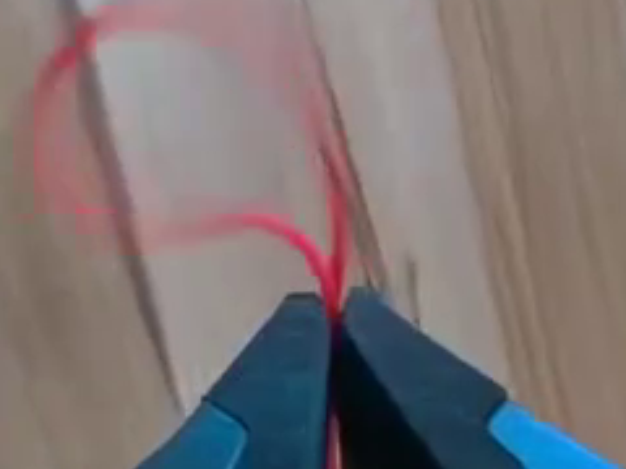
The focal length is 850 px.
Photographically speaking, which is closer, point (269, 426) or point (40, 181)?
point (269, 426)

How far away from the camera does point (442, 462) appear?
0.216 feet

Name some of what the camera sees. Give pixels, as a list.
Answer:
- red rubber band [165, 128]

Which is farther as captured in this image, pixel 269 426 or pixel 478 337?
pixel 478 337

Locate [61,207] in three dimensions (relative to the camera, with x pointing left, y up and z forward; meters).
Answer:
(0.042, 0.005, 0.138)

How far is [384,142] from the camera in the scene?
0.139 m

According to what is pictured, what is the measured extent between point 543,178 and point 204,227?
0.056 meters

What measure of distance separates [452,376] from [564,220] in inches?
2.74

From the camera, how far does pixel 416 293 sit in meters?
0.144

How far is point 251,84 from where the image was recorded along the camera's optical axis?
0.137 m

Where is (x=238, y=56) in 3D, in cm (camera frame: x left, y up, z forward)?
(1.2, 2.9, 13.6)

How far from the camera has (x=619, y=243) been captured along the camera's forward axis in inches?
5.68

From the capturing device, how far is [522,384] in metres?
0.147

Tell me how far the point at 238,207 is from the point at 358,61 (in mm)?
31

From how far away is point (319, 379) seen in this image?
0.080 meters

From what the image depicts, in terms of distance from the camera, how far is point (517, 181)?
0.142m

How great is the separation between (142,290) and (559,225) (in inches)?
2.75
